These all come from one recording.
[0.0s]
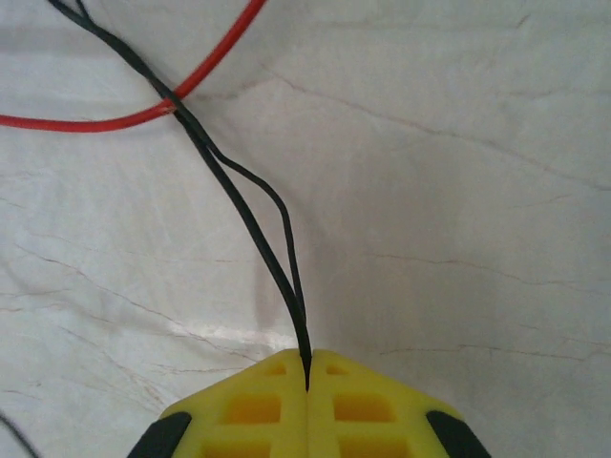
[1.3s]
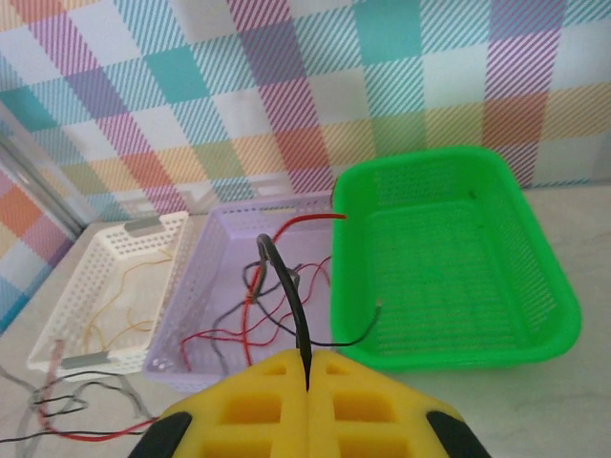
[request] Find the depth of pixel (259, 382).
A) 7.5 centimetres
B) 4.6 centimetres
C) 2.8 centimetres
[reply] A)
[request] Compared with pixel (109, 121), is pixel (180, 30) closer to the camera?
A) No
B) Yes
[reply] B)
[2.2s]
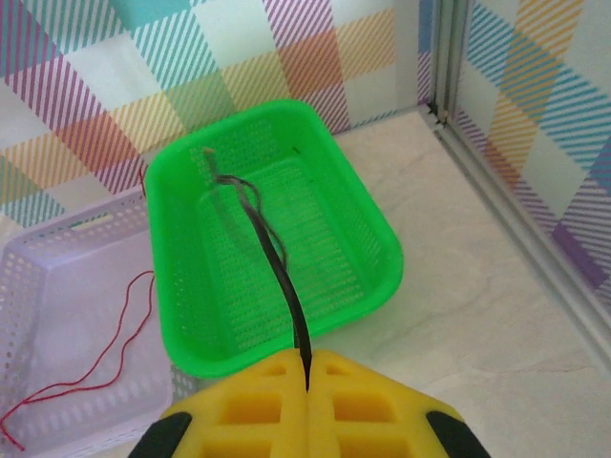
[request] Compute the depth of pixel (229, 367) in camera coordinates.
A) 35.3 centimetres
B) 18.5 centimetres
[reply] A)
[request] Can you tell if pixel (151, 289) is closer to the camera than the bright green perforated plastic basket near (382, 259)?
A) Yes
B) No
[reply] B)
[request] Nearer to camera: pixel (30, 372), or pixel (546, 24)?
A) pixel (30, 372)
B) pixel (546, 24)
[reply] B)
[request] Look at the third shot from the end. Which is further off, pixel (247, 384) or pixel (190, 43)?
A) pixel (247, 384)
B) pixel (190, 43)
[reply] B)
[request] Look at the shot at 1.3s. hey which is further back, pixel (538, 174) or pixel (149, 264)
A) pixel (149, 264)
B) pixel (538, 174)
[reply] A)
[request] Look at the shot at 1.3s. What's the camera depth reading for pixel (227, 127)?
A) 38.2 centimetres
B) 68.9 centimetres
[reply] B)
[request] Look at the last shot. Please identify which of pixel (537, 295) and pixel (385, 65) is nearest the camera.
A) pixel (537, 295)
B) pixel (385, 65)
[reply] A)
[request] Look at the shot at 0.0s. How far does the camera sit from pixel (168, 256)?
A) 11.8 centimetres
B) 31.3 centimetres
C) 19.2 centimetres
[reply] A)
